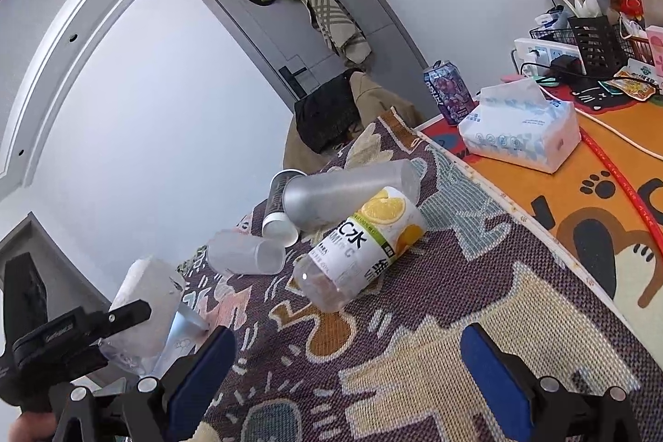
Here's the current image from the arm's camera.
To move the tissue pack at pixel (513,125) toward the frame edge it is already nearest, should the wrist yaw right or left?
Left.
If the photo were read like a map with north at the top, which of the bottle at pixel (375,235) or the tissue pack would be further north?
The tissue pack.
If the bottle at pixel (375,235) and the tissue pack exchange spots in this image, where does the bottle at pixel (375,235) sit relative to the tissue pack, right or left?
Right.
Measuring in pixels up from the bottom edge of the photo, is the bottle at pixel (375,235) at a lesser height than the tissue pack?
Yes.
